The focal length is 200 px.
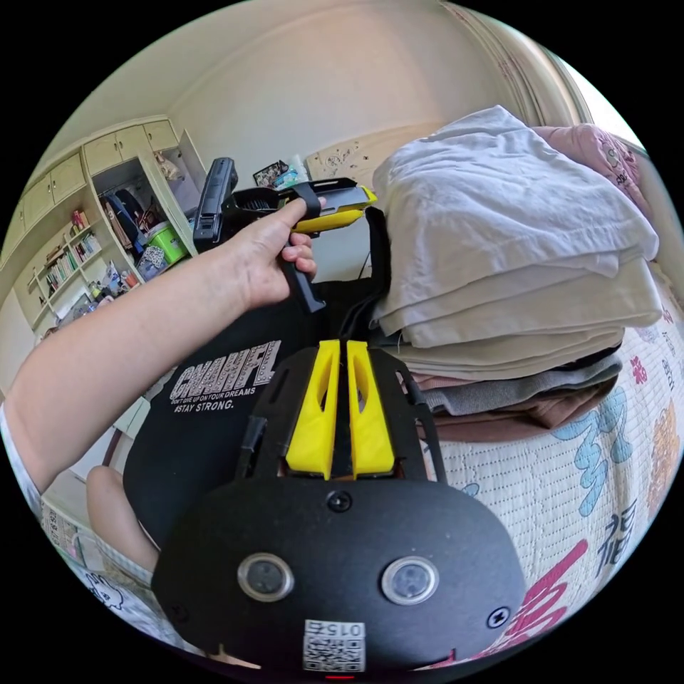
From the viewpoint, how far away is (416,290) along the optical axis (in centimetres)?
21.6

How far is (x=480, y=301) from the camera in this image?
17.5cm

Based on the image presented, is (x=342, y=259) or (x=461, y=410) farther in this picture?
(x=342, y=259)

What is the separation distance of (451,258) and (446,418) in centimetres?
20.5

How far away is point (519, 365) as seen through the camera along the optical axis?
0.593 feet

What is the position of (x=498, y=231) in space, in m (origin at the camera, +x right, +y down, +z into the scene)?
(0.143, -0.110, 0.136)

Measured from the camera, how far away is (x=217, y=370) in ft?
1.678

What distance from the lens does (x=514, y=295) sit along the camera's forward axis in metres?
0.153

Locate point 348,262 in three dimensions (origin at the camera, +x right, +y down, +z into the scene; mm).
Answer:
(13, -334, 736)

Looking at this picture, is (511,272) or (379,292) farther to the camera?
(379,292)

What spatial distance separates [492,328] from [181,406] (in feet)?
2.308

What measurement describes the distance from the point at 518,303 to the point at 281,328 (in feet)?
1.696

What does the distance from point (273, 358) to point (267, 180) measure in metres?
2.933

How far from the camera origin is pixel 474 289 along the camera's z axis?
175 millimetres

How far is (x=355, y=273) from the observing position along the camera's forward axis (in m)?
0.648

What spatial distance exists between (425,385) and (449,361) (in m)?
0.045

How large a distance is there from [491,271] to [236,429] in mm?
451

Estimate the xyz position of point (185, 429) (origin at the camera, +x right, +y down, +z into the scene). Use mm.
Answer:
(-387, 193, 381)

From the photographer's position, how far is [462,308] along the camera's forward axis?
18.9cm

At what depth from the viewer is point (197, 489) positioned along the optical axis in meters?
0.264

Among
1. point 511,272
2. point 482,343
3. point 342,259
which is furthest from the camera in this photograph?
point 342,259

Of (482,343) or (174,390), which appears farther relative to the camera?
(174,390)

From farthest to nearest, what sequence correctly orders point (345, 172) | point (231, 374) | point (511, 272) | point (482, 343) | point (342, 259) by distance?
point (345, 172) > point (342, 259) > point (231, 374) > point (482, 343) > point (511, 272)
